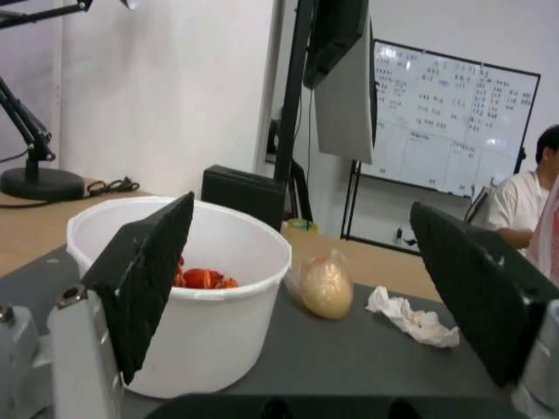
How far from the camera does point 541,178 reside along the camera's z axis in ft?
6.246

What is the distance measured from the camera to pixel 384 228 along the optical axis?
3.061 metres

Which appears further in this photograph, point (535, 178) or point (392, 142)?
point (392, 142)

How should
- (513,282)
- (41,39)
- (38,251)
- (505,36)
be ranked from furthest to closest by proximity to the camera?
(505,36) > (41,39) > (38,251) > (513,282)

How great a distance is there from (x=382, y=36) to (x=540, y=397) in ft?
10.165

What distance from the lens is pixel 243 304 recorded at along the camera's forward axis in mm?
243

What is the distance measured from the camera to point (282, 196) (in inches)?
26.62

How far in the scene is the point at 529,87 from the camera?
2.762 meters

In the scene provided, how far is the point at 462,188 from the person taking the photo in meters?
2.938

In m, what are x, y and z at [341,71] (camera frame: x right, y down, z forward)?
(0.387, -0.645, 1.747)

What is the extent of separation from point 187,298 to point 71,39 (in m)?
0.816

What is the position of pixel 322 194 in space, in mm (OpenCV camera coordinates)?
(468, -134, 3018)

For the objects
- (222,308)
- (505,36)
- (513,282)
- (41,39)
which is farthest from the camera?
(505,36)

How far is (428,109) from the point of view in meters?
2.785

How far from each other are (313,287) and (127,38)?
70.5cm

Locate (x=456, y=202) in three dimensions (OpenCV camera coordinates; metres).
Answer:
(1.897, -0.064, 3.001)

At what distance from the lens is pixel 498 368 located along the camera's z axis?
8.3 cm

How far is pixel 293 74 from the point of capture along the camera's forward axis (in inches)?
34.61

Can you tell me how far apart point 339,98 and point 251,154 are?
1218 millimetres

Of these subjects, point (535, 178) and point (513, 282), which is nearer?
point (513, 282)

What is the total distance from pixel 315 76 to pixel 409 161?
2.038 meters

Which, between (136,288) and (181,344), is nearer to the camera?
(136,288)
